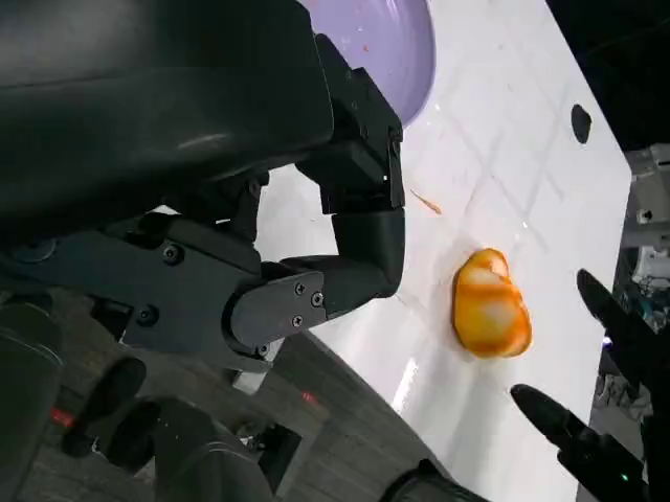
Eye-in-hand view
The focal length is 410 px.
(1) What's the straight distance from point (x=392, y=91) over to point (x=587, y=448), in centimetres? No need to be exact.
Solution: It's about 30 cm.
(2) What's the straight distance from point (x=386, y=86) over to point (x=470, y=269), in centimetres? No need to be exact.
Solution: It's about 18 cm.
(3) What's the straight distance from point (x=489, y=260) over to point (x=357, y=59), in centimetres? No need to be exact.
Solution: It's about 21 cm.
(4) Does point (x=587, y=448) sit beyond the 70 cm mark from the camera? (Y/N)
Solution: N
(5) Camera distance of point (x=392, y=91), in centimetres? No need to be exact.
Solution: 33 cm, roughly.
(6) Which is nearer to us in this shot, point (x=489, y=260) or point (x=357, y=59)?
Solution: It looks like point (x=357, y=59) is nearer.
